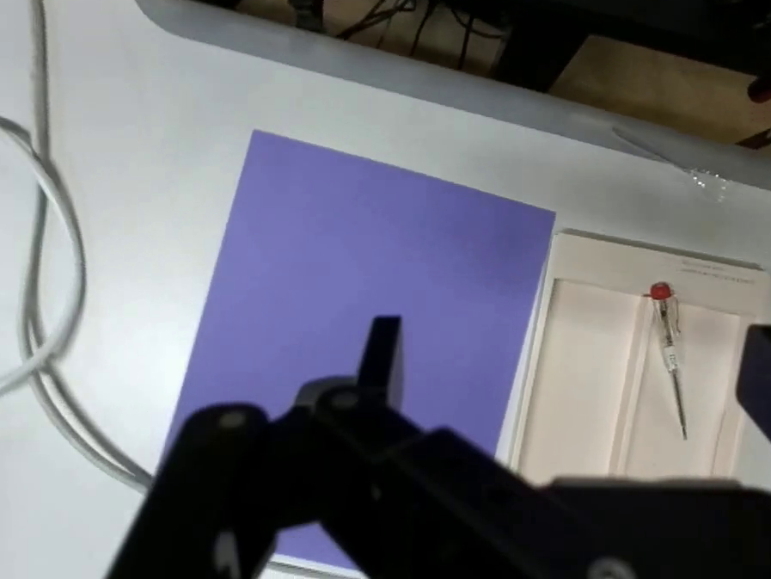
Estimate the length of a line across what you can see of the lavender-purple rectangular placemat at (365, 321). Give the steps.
Real size ≈ 25.6 cm
Endpoints: (211, 281), (517, 362)
Size in pixels = √((517 − 211)² + (362 − 281)²) = 317 px
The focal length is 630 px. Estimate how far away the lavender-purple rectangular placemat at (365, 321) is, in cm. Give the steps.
Distance = focal length × real size / size in pixels = 630 × 25.6 / 317 = 50.9 cm
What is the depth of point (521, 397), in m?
0.520
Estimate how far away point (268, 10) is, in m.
1.183
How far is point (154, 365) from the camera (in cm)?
49.9
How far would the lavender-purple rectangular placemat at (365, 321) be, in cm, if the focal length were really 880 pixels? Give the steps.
Distance = focal length × real size / size in pixels = 880 × 25.6 / 317 = 71.1 cm
